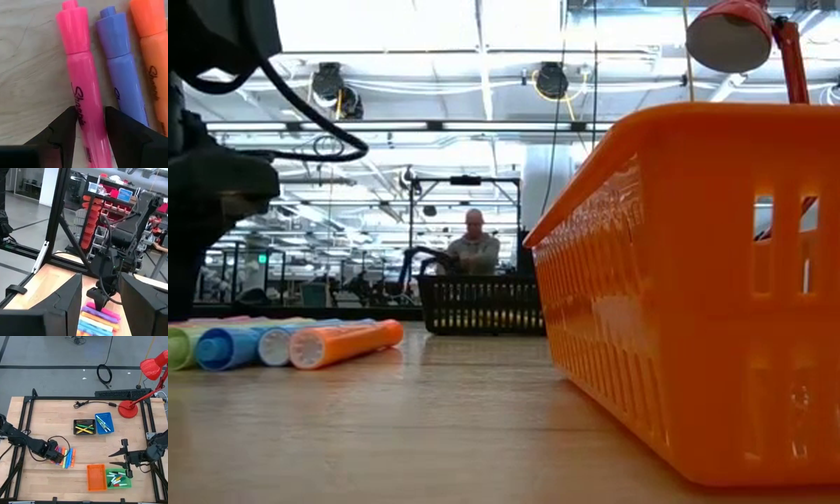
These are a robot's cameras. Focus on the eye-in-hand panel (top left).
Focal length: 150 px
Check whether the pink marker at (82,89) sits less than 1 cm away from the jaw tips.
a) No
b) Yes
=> a)
